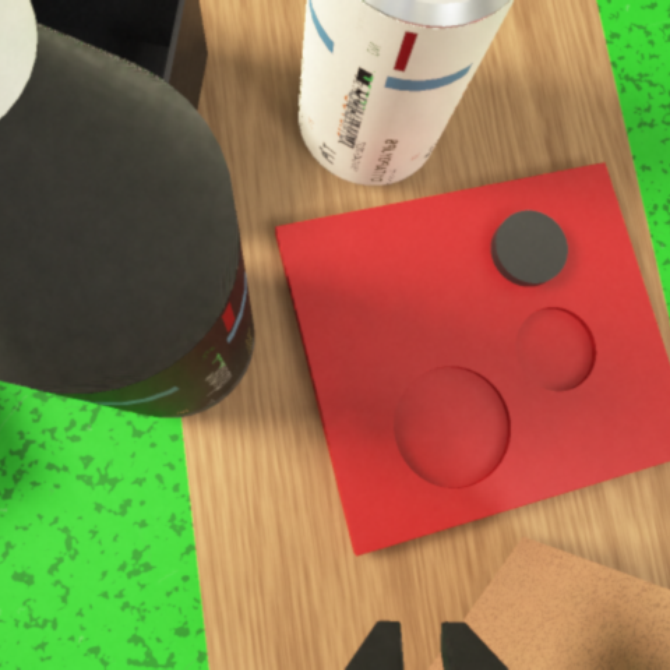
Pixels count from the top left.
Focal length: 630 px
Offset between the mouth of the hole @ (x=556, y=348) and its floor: 0.4 centimetres
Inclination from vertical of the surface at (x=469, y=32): 0°
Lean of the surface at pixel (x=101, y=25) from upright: 0°
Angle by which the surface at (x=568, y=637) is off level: 90°
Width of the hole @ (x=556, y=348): 3.9 centimetres
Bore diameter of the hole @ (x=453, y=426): 5.2 centimetres
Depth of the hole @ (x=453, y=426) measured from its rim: 0.4 centimetres
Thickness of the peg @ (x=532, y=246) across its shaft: 3.4 centimetres
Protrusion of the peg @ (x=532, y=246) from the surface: 0.7 centimetres
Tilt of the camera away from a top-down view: 11°
